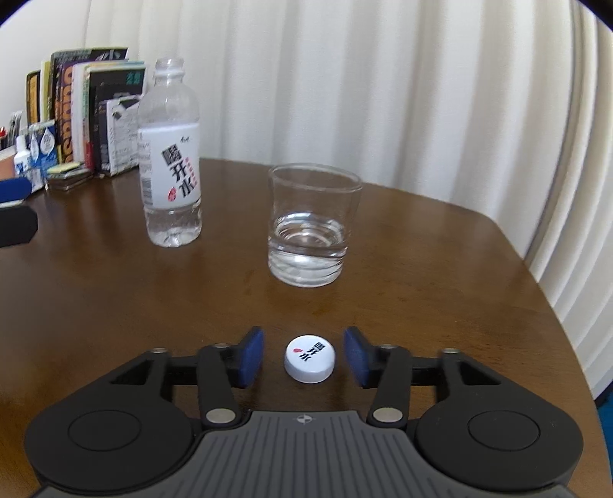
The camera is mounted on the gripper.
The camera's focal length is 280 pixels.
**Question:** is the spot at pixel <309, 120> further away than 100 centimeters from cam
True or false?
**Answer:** False

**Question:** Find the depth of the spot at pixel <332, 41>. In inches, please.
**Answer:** About 17.2 inches

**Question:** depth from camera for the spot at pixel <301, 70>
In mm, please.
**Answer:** About 475 millimeters

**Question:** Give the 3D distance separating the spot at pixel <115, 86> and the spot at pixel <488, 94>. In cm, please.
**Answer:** About 71.0 centimeters

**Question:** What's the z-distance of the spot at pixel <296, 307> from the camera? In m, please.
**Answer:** About 0.212 meters

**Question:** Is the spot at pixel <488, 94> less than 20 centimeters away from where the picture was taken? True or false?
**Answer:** False

